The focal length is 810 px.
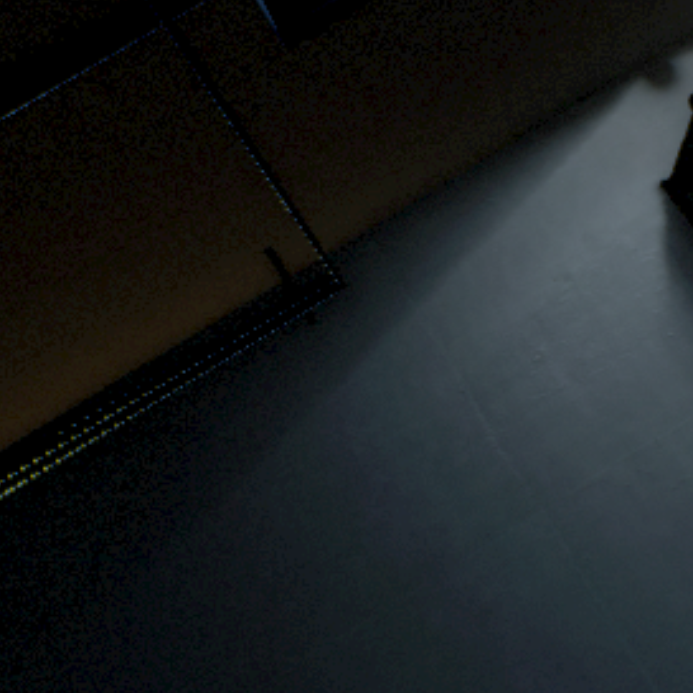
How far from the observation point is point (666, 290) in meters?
2.85

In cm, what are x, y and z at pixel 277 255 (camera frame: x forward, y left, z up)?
(299, 23, 33)

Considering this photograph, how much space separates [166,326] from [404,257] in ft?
3.00

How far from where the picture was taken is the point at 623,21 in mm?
2755

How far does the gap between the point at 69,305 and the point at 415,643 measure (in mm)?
1566

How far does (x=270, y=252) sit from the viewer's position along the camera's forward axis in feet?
9.62

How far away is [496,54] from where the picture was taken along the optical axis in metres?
2.56

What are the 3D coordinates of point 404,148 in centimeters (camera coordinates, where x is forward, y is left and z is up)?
(278, -21, 67)

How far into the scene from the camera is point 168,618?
116 inches

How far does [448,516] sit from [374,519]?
26cm

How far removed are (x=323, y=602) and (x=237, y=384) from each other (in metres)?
0.86

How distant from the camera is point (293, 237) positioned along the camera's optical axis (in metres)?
2.94

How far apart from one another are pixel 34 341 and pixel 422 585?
1.50 meters

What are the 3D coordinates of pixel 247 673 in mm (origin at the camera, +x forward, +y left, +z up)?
(2830, 321, -1124)

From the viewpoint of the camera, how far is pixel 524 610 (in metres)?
2.68

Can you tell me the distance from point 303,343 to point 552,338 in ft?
3.05

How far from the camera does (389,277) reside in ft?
10.2

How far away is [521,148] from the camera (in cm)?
312

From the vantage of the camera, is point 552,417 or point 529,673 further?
point 552,417
